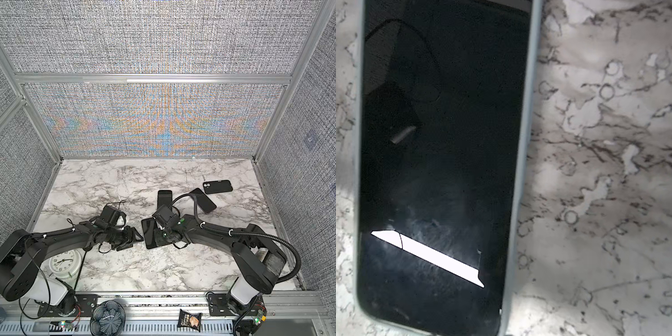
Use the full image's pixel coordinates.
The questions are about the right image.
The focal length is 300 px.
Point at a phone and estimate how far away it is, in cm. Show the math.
Pixel: (444, 135)
Edges: (356, 147), (526, 156)
Span in pixels = sqrt((526 - 356)^2 + (156 - 147)^2) = 170 px
Physical span: about 7.6 cm
Depth = focal length * physical span / span in pixels = 300 * 7.6 / 170 = 13.4 cm
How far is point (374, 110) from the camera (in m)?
0.132
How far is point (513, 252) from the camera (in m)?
0.123
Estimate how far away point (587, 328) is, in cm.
12.5
